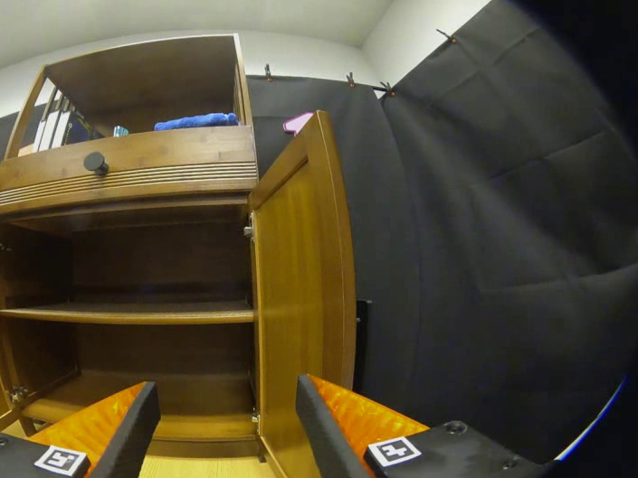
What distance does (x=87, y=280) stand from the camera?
64.7 cm

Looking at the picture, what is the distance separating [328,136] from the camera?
0.240m

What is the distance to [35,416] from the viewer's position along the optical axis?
27.7 centimetres

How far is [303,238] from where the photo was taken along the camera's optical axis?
0.965ft

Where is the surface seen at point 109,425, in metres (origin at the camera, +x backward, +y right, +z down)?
(-0.068, -0.073, 0.083)

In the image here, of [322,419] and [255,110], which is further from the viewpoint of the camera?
[255,110]

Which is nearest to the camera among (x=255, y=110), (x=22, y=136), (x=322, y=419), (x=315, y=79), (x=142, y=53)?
(x=322, y=419)

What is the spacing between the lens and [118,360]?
646 millimetres

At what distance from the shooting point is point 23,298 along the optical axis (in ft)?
1.253

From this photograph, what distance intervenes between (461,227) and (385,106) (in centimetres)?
80.7

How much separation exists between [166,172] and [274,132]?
71.4 cm

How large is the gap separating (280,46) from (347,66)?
0.418 m

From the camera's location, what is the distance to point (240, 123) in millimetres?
604

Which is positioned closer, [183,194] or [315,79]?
[183,194]

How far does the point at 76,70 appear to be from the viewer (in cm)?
52.5

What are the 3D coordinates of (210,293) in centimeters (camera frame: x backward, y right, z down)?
(-75.6, -30.0, 17.4)

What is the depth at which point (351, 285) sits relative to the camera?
0.219 m

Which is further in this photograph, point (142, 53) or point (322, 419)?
point (142, 53)

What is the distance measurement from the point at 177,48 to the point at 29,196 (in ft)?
2.157

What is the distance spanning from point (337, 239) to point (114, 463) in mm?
207

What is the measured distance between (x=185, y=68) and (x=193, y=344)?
0.997 m

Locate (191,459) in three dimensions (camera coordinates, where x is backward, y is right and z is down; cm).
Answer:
(-39.8, -21.4, 52.8)

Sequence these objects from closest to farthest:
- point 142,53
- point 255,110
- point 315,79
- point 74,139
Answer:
point 74,139 → point 142,53 → point 255,110 → point 315,79
